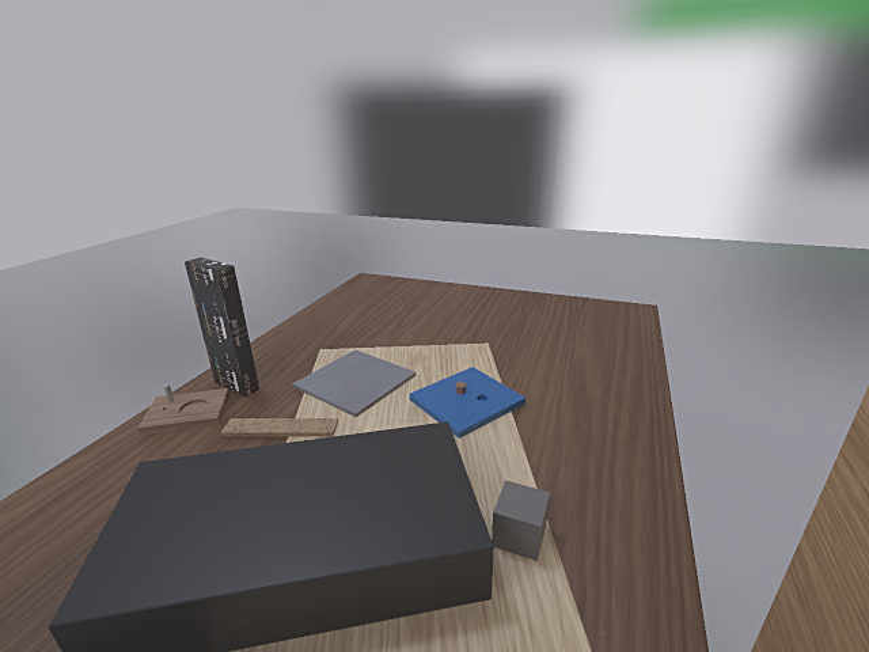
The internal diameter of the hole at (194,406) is 2.8 cm.
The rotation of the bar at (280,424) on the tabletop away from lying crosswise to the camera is 1°.
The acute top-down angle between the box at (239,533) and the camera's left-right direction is 11°.
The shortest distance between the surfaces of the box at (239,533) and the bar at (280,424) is 6.3 cm.
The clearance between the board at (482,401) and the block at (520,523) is 9.6 cm.
